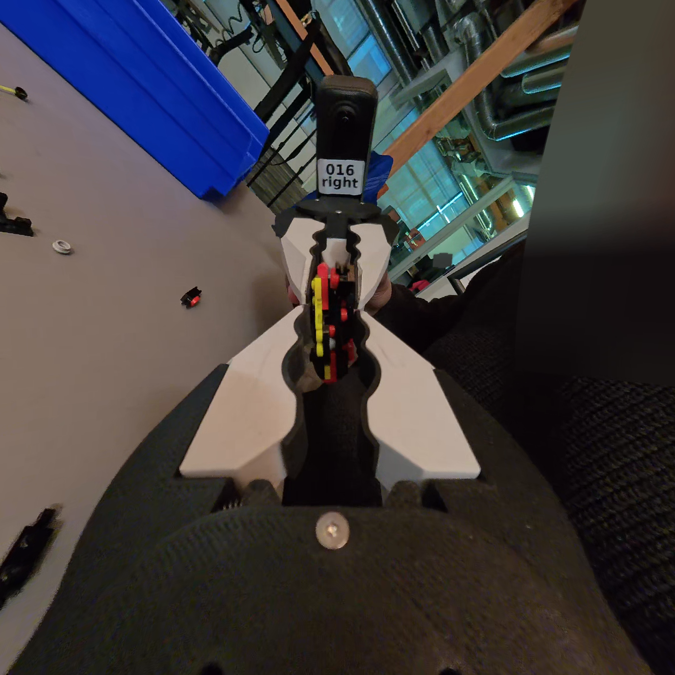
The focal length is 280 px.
**Quick one: the spot at pixel 306,312 nearer the lens than the spot at pixel 514,93? Reply YES or NO.**
YES

**i need the depth for the spot at pixel 49,378
Measure in centimeters. Leave out the unit.**
12.7

**How far is the spot at pixel 49,378 located from the spot at pixel 367,292, in centimeters? Leave out the unit.**
15.3

**Give me the range from the camera to the spot at pixel 367,292. Measure in centimeters. Leave out the unit.**
14.9

**Compare the depth of the spot at pixel 328,290 and the spot at pixel 332,132. Which is farther?**
spot at pixel 332,132

**distance camera the spot at pixel 121,204
Measure in centimeters. Leave out the unit.**
23.5

**How far off is the spot at pixel 514,93 from the spot at pixel 328,290, in centimeters? Leave out the unit.**
399.2

